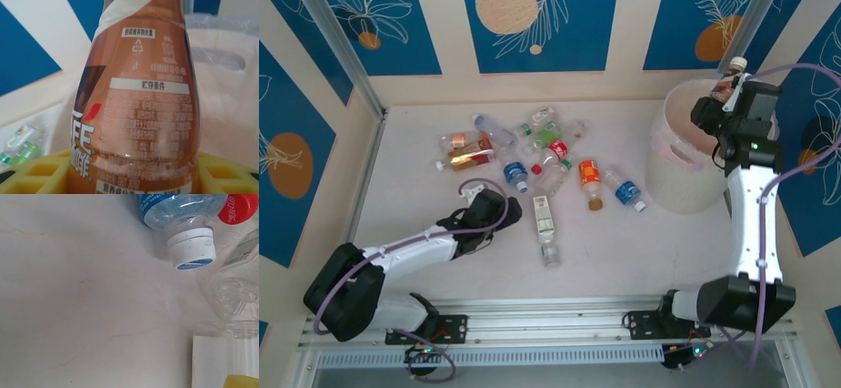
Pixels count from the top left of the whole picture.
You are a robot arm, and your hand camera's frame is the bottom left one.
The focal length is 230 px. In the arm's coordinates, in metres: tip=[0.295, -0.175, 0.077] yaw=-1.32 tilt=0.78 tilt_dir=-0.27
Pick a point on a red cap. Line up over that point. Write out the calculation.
Red cap: pixel (238, 204)
Spot straight below the gripper: (65, 374)
Offset right in the picture ≈ 0.131 m
Offset up in the picture ≈ 0.131 m
Picture right, in the arm's axes = (cos(yaw), sin(yaw)) = (cos(-1.32), sin(-1.32)) = (0.248, -0.969)
Picture up, in the arm's axes = (-sin(yaw), cos(yaw)) = (0.969, 0.248)
Move = offset right · picture right + offset up · picture up = 0.131 · (0.248, -0.969) + 0.131 · (0.969, 0.248) = (0.159, -0.094) m
Goal = tip + move = (0.295, -0.175) + (0.159, -0.094) = (0.454, -0.269) m
Length of the move = √(0.159² + (-0.094)²) = 0.185 m
Lined up already (within 0.02 m)? 0.185 ≥ 0.02, so no
